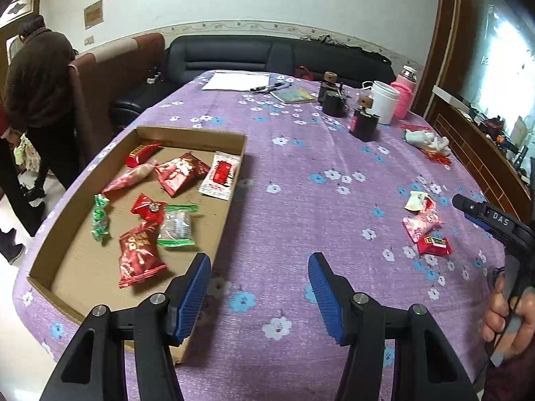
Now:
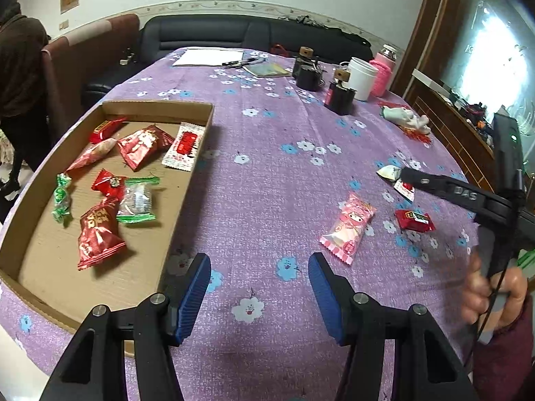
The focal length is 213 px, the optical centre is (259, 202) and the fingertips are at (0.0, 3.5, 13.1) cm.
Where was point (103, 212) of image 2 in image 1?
[144, 235]
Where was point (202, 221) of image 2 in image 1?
[238, 248]
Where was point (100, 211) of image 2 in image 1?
[141, 234]
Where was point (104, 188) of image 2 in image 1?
[143, 212]
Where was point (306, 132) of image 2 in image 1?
[333, 160]
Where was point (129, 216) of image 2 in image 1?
[169, 240]
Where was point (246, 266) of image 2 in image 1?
[277, 289]
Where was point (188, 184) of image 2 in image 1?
[226, 213]
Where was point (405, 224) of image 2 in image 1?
[423, 249]
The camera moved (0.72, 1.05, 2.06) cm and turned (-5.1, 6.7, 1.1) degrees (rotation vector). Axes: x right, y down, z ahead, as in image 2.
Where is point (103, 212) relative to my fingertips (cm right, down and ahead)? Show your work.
In image 1: (144, 235)
Lens distortion: too large to triangulate
Depth ≈ 15.8 cm
Right of the camera ≈ -14.4 cm
Down from the camera ≈ 0.9 cm
Offset = (right, down, depth) − fingertips = (-14.4, 0.9, 15.8) − (0.0, 3.5, 13.1) = (-14.4, -2.6, 2.7) cm
Is that point where the fingertips would close? no
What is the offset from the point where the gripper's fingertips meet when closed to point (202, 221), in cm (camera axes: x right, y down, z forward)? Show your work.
In image 1: (238, 248)
Lens distortion: small
Corrected for the turn = (238, 248) rotated by (5.1, -6.7, -1.1) degrees = (214, 230)
Parallax in x = 214 − 202 = 12 px
Pixels from centre = 214 − 259 = -45 px
Depth = (focal length × move right − pixels from centre × move ahead) ÷ parallax = (213 × 0.72 − (-45) × 2.06) ÷ 12 = (153.36 − (-92.7)) ÷ 12 = 246.06 ÷ 12 = 20.5 cm
Right of the camera ≈ -5.6 cm
Down from the camera ≈ 2.0 cm
Offset = (right, down, depth) − fingertips = (-5.6, 2.0, 20.5) − (0.0, 3.5, 13.1) = (-5.6, -1.5, 7.4) cm
Is that point where the fingertips would close? no
